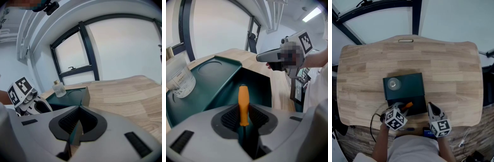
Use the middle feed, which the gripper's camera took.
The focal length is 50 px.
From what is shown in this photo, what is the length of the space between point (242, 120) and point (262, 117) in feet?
0.227

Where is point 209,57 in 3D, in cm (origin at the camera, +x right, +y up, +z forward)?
(-31.8, 21.1, 31.8)

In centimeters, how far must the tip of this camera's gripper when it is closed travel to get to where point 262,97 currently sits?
8.0

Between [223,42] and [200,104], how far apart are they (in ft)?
3.458

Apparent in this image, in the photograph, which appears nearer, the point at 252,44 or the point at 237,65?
the point at 237,65

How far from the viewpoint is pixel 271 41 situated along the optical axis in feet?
5.277

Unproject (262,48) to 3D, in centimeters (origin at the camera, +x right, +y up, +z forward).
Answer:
(74.1, 149.3, 196.3)

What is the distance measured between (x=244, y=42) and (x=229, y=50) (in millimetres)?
1122

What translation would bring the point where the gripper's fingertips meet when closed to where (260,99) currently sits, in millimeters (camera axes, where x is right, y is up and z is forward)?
(53, -11, 49)

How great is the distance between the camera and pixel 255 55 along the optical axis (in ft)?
1.741

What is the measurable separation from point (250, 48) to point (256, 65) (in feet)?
2.310

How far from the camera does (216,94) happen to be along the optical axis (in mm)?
76

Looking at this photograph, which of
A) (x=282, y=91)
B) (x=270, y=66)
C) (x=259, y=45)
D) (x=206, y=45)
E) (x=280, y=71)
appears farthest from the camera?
(x=259, y=45)

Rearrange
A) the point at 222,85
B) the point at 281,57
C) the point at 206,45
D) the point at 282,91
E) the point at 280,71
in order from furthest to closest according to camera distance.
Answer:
the point at 206,45, the point at 280,71, the point at 282,91, the point at 281,57, the point at 222,85

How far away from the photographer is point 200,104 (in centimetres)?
5.4

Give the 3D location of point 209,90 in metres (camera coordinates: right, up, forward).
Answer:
(-0.072, -0.019, 0.075)

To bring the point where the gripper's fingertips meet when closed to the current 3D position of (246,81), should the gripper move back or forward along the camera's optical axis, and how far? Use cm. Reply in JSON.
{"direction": "forward", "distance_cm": 9.1}

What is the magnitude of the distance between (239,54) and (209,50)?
0.549 m

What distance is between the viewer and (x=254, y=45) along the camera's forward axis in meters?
0.963

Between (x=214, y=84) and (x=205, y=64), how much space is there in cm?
10.8

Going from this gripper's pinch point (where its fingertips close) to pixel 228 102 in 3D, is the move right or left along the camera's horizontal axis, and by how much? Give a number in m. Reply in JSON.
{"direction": "left", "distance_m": 0.052}

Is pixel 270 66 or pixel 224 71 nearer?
pixel 224 71

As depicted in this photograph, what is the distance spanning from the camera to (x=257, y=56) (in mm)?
140

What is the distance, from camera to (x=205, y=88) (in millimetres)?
75

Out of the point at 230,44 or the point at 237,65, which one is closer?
the point at 237,65

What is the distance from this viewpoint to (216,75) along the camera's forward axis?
0.106 metres

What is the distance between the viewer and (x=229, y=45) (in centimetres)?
87.1
